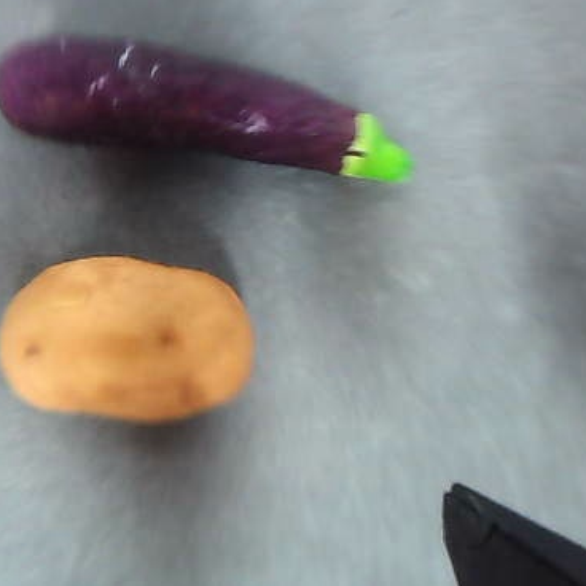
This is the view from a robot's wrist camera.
Prompt: What would you say the width of the orange-brown potato is? Report lengths in mm.
Response: 59 mm.

Prompt: When you look at this picture and think about how far things are from the camera, which would you say is nearer, the purple eggplant or the orange-brown potato?
Response: The orange-brown potato.

Prompt: Guess the length of the orange-brown potato. Report lengths in mm.
Response: 96 mm.

